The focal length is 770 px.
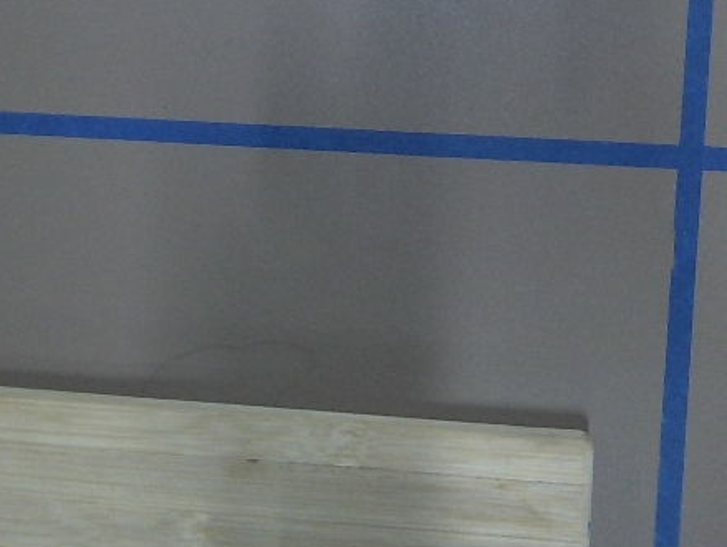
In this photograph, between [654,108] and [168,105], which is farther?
[168,105]

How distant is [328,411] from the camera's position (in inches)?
13.02

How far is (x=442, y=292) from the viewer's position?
0.33 meters

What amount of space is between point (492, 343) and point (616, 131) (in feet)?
0.34

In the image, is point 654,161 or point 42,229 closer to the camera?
point 654,161

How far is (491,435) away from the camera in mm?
313

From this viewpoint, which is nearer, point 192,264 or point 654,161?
point 654,161

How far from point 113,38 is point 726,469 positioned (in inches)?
12.67

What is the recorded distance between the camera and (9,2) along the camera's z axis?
345 mm

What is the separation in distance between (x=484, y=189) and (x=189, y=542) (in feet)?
0.63

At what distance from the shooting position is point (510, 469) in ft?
1.02

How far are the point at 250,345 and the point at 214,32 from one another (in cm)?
13.9

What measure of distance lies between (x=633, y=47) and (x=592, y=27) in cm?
1.9

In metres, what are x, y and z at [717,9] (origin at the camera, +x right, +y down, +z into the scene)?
(0.148, -0.110, 0.309)

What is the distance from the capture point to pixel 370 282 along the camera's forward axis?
13.07 inches

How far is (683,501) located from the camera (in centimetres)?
32.0

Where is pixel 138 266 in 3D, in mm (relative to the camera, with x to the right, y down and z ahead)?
(-100, -4, 344)

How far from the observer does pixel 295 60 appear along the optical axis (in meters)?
0.33

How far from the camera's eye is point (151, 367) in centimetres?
34.4

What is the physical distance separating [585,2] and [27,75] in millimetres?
249

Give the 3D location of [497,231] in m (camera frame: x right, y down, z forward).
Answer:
(0.057, -0.018, 0.325)
